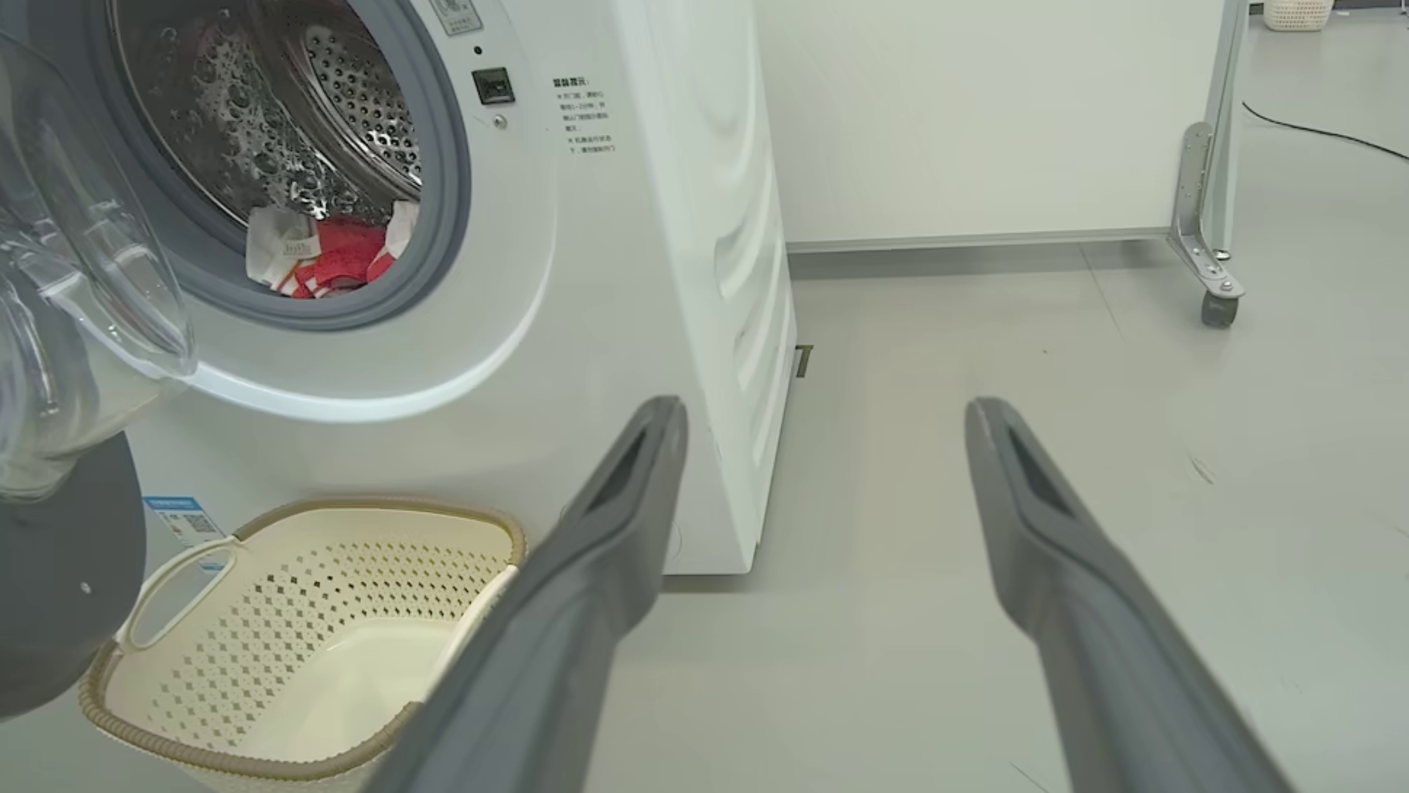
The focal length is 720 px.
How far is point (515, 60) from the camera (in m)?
0.397
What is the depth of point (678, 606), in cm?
61.7
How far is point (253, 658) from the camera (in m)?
0.556
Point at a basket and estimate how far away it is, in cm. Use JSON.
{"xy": [278, 683], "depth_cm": 57.0}
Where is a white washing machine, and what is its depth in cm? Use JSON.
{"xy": [543, 53], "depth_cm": 38.1}
